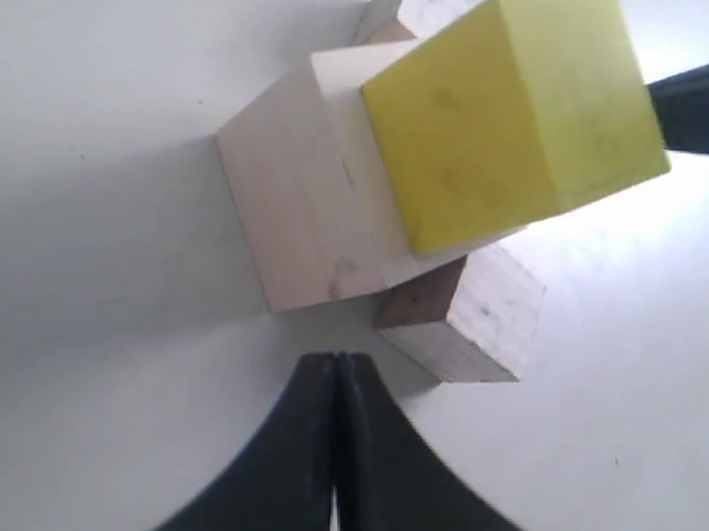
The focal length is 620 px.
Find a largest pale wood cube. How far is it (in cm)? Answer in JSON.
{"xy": [302, 160], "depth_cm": 21.1}
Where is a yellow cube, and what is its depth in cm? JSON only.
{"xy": [516, 117], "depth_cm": 16.0}
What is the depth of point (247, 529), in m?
0.063
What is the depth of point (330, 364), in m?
0.110
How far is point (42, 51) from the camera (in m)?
0.232
